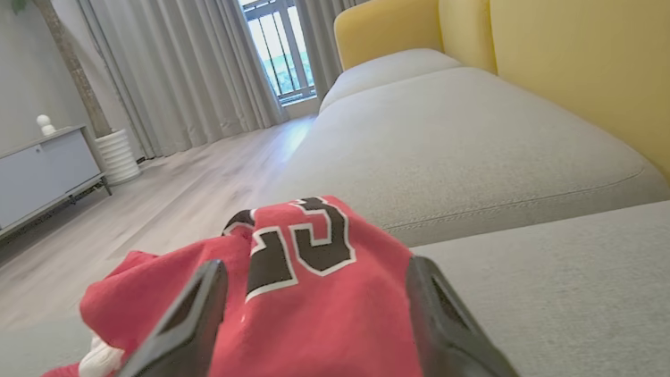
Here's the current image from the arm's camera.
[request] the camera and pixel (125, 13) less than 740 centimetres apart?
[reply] yes
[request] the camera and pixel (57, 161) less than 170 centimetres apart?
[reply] no
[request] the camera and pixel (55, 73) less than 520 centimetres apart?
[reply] yes
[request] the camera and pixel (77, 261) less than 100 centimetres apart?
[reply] no
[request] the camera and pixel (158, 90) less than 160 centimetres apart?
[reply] no
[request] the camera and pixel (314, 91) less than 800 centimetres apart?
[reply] yes
